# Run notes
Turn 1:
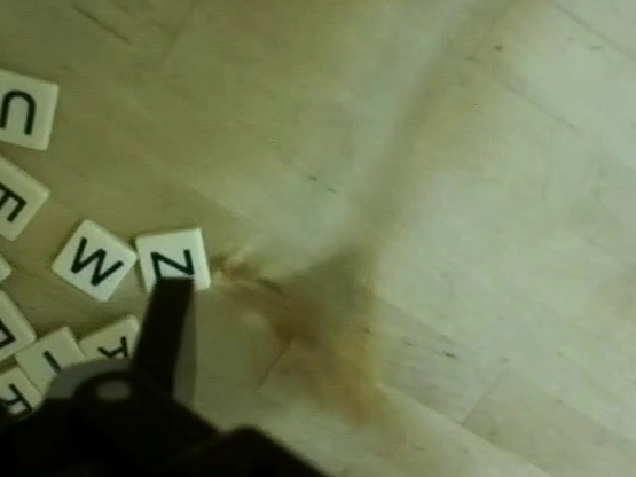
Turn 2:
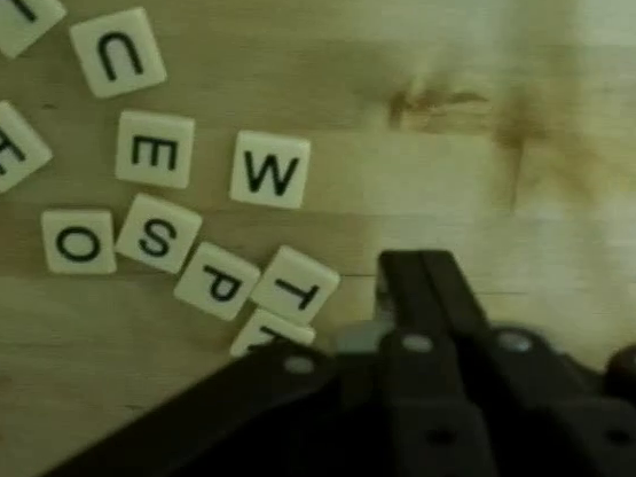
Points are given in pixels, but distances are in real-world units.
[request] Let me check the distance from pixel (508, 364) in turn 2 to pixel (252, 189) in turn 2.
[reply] 0.105 meters
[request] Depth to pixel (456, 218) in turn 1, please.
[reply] The camera is 0.242 meters from pixel (456, 218) in turn 1.
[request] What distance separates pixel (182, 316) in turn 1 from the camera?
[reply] The camera is 0.139 meters from pixel (182, 316) in turn 1.
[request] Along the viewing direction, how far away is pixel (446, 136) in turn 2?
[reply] I'd say 0.214 meters.
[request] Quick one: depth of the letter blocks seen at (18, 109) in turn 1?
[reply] 0.218 meters from the camera.
